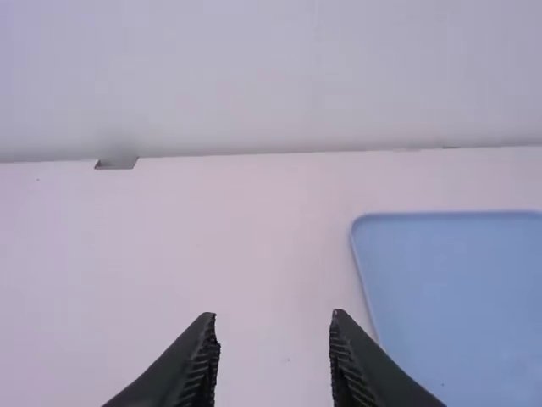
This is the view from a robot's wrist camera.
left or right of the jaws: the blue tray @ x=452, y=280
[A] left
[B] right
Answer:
B
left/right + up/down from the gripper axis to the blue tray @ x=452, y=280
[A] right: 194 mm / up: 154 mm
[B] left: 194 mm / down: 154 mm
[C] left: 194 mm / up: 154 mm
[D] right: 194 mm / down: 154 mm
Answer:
D
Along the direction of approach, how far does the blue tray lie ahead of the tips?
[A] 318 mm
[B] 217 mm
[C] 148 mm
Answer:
B
